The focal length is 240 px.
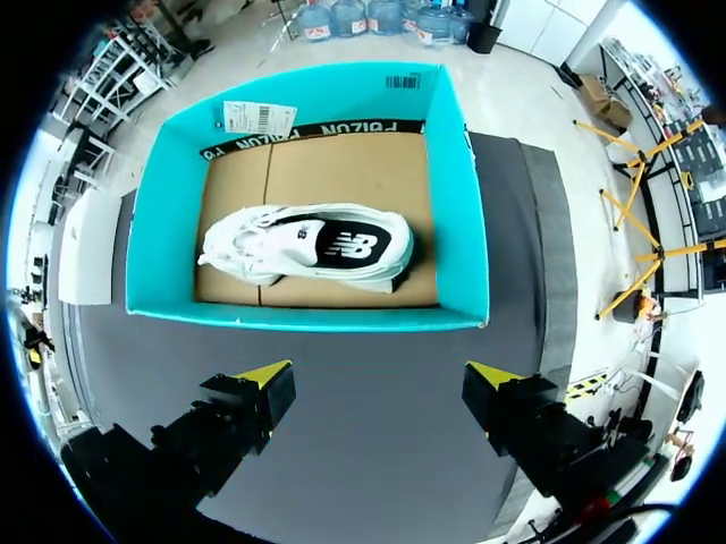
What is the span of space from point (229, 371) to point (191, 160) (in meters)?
0.365

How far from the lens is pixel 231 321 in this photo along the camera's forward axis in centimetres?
16.5

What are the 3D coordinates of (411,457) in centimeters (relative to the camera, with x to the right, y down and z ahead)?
(5.1, 29.2, 30.8)

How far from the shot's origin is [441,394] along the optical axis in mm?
314

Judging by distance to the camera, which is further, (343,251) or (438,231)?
(438,231)

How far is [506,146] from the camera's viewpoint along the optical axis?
0.336m

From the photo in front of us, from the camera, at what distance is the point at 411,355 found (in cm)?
31.8

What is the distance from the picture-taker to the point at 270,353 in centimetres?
31.7

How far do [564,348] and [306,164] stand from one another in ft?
1.756

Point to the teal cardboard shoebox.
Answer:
(307, 316)

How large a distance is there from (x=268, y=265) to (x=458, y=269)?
195 millimetres

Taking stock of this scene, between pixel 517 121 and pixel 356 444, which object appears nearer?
pixel 356 444

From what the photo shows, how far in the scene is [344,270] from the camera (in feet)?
0.774

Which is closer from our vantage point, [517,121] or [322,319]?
[322,319]

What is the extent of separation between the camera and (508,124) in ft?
3.735

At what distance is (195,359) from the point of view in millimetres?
314

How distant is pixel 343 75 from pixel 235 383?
303 millimetres

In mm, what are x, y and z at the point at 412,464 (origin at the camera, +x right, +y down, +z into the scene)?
(54, 309, 307)

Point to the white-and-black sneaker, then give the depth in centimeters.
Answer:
[301, 243], 22.2 centimeters
